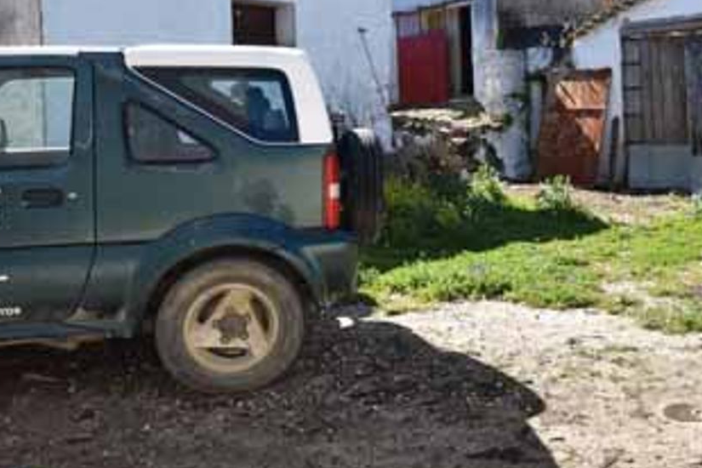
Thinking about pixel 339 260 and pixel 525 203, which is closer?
pixel 339 260

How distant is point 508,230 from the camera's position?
9116mm

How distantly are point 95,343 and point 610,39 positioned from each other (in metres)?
10.6

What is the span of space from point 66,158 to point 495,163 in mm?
11477

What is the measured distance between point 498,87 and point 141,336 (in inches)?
436

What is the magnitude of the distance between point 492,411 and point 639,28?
10.5 meters

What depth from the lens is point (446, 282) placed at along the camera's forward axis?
6.61 metres

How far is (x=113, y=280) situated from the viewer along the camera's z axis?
14.4 ft

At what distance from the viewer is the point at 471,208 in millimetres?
9859

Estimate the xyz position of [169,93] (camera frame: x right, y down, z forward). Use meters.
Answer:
(-0.90, -0.74, 4.37)

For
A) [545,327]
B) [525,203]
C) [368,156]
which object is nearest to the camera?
[368,156]

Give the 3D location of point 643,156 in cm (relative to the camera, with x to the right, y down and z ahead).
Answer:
(494, -129, 1286)

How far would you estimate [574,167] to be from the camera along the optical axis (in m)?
13.8

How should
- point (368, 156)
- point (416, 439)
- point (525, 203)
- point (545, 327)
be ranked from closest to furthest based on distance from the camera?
point (416, 439)
point (368, 156)
point (545, 327)
point (525, 203)

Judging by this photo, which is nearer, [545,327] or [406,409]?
[406,409]

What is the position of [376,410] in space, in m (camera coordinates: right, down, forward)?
(0.16, 0.89, 4.28)

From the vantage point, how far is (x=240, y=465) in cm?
378

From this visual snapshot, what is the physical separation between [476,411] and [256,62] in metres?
2.18

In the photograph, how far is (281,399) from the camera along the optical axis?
450 cm

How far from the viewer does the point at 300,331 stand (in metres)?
4.53

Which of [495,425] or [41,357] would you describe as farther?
[41,357]

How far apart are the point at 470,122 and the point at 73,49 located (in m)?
11.8

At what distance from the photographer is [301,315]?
4.54 m
